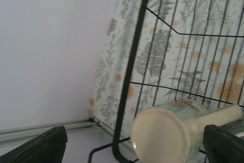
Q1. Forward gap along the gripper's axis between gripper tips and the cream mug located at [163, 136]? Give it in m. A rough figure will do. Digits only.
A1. 0.05

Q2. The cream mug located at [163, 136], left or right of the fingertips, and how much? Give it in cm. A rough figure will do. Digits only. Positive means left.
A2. -3

